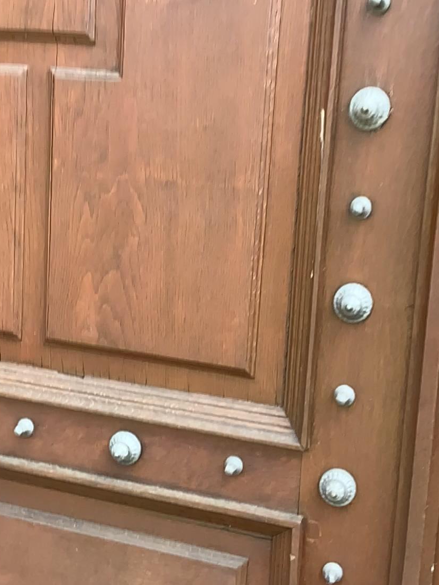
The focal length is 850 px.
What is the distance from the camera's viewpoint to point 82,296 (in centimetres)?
152

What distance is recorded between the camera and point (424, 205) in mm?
1287

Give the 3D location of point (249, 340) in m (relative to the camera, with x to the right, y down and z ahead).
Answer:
(0.05, 0.08, 1.43)

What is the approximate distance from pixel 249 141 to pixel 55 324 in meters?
0.49

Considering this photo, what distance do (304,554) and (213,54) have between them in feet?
2.78

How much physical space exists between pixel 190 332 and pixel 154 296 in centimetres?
9

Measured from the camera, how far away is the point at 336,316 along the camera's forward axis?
1363 millimetres

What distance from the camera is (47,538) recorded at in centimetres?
162

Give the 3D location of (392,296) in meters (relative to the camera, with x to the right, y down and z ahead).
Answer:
(0.27, 0.01, 1.33)

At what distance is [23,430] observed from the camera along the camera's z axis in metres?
1.59

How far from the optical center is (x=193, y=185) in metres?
1.42

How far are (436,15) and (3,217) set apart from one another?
0.82m

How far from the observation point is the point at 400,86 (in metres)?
1.28

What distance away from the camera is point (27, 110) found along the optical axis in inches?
58.9

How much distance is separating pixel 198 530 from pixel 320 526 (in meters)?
0.23

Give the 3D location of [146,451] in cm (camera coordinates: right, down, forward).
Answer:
(-13, 28, 151)

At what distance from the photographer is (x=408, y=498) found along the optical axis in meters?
1.36
